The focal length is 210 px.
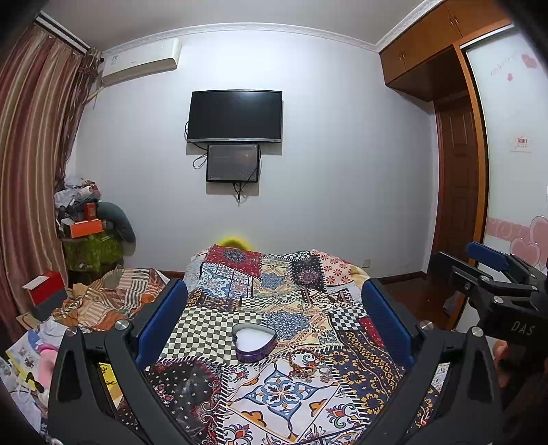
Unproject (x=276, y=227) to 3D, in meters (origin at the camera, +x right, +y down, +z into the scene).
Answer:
(0.013, 0.058, 1.694)

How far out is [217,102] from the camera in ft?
4.611

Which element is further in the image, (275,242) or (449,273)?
(275,242)

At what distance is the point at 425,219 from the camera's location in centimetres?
185.9

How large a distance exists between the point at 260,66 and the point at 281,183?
1055mm

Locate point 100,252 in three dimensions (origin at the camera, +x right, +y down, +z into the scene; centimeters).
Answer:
(-132.0, 24.1, 117.2)

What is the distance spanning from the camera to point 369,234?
5.912 ft

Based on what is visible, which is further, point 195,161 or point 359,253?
point 359,253

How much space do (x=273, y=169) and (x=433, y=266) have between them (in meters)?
1.560

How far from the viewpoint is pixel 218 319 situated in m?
0.470

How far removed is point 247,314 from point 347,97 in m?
1.870

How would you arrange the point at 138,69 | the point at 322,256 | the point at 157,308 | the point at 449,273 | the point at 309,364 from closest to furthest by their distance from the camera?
the point at 157,308 < the point at 449,273 < the point at 309,364 < the point at 322,256 < the point at 138,69

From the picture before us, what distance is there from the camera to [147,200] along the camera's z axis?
5.004 feet

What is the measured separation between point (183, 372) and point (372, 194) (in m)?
1.859

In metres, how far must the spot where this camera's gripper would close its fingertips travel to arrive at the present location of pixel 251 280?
0.731

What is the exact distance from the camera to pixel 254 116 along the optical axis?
145.8cm

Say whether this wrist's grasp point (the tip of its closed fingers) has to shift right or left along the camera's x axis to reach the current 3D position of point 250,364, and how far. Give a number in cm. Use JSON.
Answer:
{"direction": "left", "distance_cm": 4.7}

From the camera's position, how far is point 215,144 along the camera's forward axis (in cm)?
146.3

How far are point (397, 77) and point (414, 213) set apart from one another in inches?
54.23

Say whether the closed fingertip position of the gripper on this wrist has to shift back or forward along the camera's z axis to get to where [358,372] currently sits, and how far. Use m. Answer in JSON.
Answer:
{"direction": "forward", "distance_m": 0.147}

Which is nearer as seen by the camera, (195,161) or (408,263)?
(195,161)

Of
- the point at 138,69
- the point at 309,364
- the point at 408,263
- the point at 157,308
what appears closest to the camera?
the point at 157,308

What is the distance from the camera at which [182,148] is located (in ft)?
4.924

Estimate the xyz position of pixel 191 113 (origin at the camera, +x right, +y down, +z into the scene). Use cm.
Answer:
(-64.8, -83.6, 139.2)

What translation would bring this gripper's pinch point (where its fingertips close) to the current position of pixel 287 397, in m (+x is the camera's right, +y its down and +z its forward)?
(0.020, 0.234, 0.105)

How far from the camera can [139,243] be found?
157.5cm

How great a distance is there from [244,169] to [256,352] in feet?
4.384
